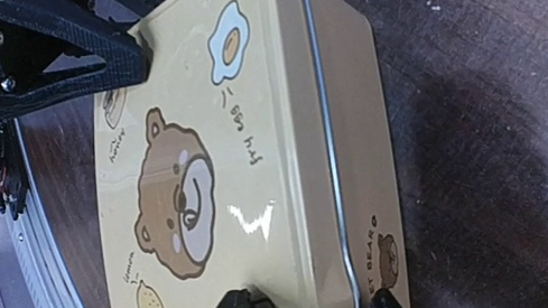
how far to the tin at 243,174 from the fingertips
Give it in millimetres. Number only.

40

